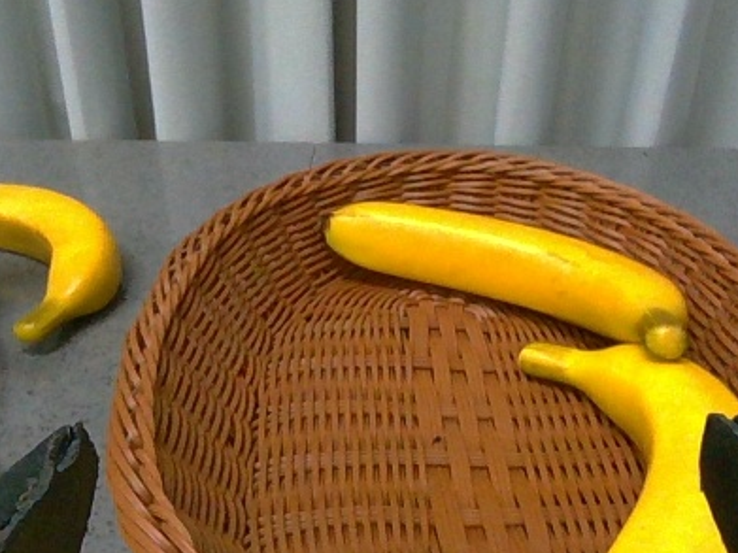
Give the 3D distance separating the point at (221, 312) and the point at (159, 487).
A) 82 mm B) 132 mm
B) 132 mm
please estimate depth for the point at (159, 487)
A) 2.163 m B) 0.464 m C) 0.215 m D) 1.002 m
C) 0.215 m
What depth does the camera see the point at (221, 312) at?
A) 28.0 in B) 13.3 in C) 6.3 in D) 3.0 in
B) 13.3 in
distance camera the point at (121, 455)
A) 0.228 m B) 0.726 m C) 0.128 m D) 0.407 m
A) 0.228 m
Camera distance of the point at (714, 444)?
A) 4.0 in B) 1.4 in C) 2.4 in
A) 4.0 in
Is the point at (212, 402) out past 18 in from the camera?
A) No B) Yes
A) No
